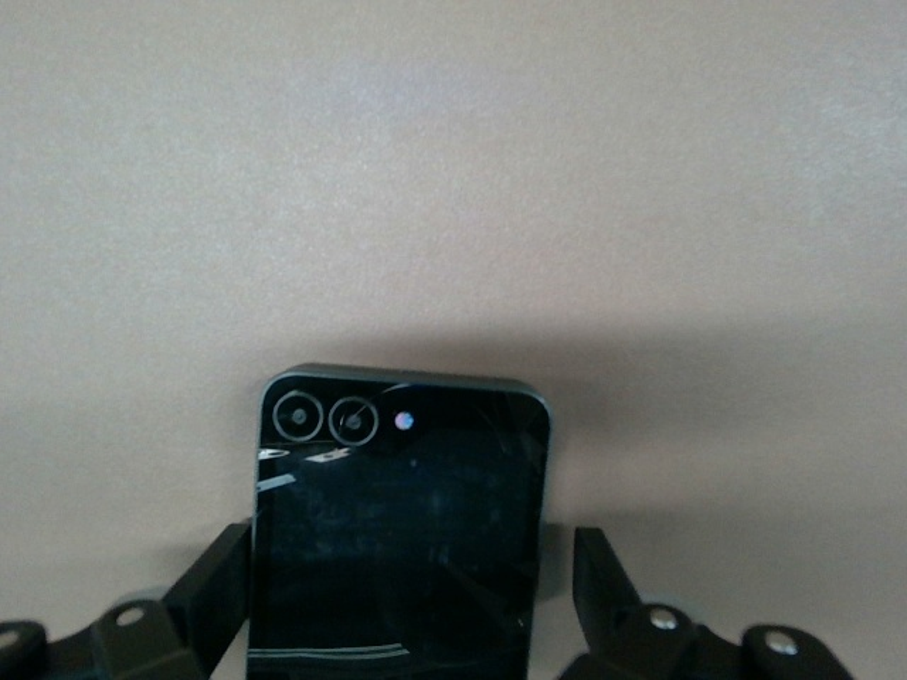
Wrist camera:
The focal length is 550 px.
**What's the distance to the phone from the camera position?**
About 13.1 cm.

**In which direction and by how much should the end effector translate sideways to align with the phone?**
0.3 cm left.

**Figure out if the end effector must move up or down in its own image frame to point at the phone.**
Up.

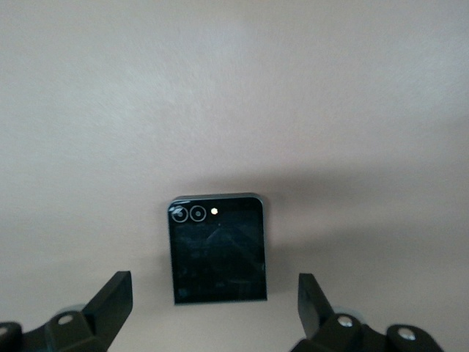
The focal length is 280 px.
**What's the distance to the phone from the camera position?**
About 20.8 cm.

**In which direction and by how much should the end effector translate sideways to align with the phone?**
0.4 cm left.

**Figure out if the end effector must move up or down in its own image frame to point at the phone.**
Up.

